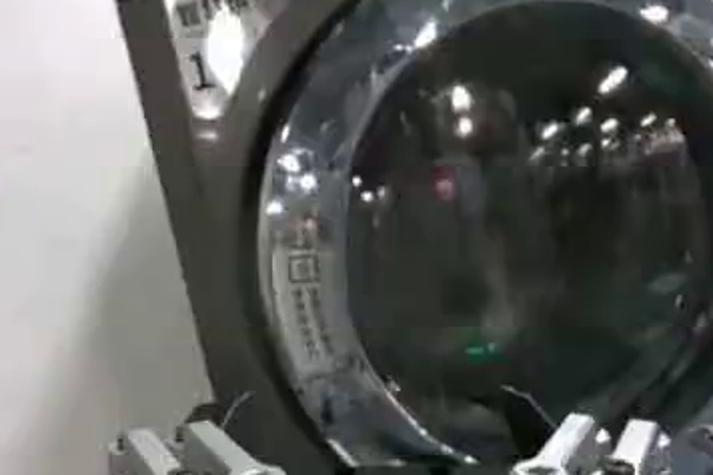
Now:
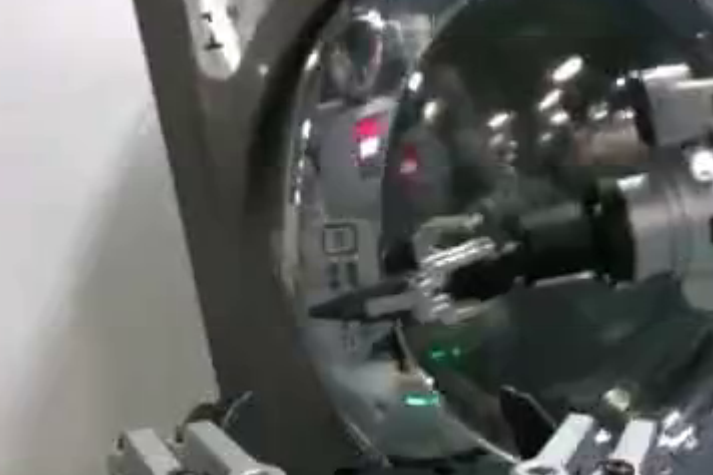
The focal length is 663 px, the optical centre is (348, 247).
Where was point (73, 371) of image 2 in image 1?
[87, 402]
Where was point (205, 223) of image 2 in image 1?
[202, 257]
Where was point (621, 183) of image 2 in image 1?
moved
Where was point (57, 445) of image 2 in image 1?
out of view
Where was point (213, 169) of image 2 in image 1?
[207, 205]
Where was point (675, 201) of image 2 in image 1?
moved
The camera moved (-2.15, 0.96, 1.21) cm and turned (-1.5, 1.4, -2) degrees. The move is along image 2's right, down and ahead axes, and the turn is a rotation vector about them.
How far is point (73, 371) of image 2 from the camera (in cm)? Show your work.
Match in image 1: (87, 402)
Lens distortion: small
Corrected for the turn = (87, 402) rotated by (1.5, -1.4, 2) degrees = (65, 376)
Parallax in x = 65 − 73 = -8 px, too small to triangulate
Depth by eye ≈ 130.1 cm
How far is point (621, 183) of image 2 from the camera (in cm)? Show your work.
Match in image 1: it moved, so can't triangulate
Depth by eye ≈ 38.0 cm
